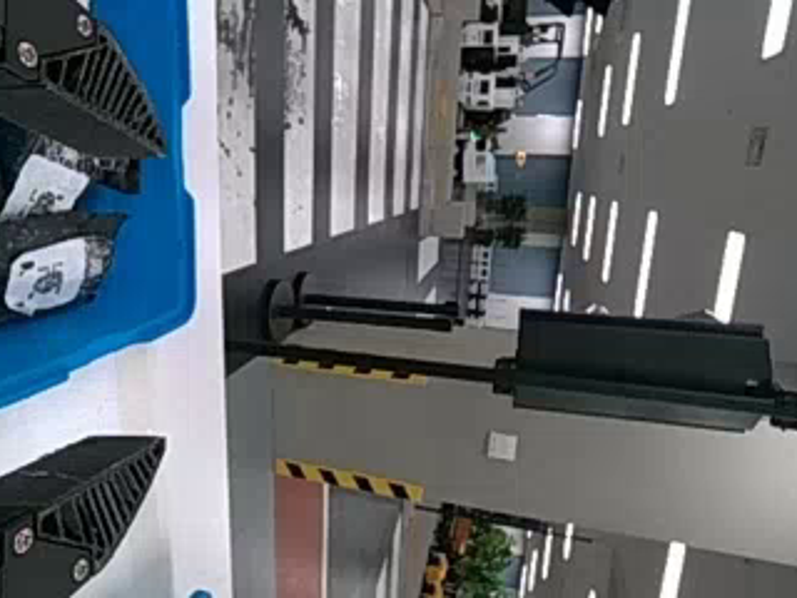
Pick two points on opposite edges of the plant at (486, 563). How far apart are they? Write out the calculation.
Real size ≈ 78.3 cm
Edge pixels: (464, 557), (505, 568)
Size in the image = √((505 − 464)² + (568 − 557)²) = 42 px
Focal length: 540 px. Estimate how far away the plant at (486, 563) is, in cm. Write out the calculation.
Depth = focal length × real size ÷ size in the image = 540 × 78.3 ÷ 42 = 1006.7 cm
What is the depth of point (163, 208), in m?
0.49
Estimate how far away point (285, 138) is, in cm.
266.9
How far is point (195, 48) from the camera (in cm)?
59.9
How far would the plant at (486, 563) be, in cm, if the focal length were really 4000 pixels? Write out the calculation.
Depth = focal length × real size ÷ size in the image = 4000 × 78.3 ÷ 42 = 7457.1 cm
